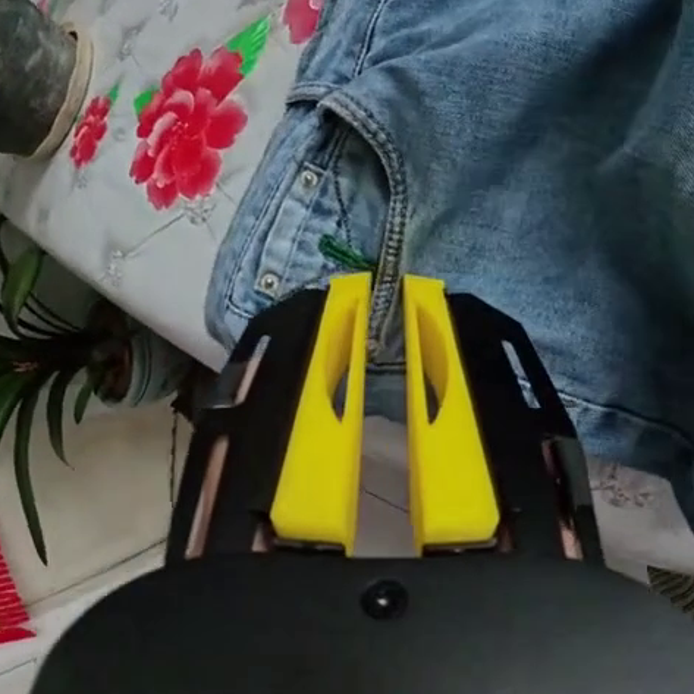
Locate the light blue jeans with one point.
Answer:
[638,121]

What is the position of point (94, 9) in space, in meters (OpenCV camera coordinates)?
(-0.286, -0.339, 0.299)

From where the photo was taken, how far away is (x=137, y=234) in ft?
0.858

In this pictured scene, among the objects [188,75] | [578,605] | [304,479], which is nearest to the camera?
[578,605]

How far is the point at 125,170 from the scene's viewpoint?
266 mm

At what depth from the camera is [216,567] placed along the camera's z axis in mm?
57

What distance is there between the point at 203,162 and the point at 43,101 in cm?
22.0

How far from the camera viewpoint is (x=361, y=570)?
56 millimetres

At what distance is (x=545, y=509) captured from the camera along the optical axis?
6.4cm

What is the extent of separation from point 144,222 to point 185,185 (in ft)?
0.152

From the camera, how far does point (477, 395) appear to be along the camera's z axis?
0.274ft

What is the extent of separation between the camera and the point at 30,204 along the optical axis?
14.42 inches

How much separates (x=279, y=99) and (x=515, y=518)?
22.2cm

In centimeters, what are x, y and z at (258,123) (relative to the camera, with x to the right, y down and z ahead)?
(-5.2, -12.1, 20.6)

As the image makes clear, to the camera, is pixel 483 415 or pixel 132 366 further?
pixel 132 366

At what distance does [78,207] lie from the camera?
305 mm

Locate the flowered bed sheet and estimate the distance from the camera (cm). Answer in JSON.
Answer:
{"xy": [169, 3], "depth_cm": 23.8}

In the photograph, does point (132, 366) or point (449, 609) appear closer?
point (449, 609)

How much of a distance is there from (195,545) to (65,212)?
37.6 cm
